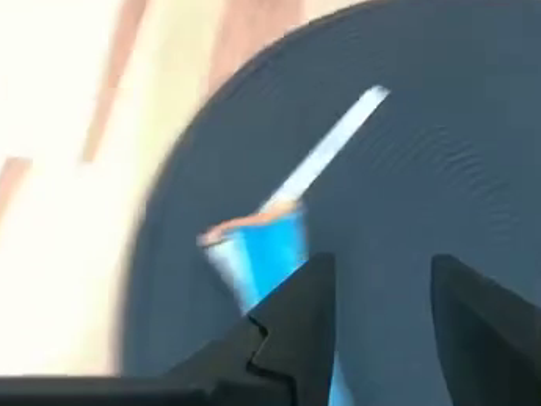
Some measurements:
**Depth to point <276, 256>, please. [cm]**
about 20.9 centimeters

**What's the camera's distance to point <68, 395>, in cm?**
about 3.8 centimeters

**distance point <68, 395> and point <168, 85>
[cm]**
about 25.8 centimeters

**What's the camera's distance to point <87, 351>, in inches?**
about 8.7 inches

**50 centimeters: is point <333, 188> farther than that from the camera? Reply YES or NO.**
NO

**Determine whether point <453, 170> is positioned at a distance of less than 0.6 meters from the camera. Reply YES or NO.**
YES

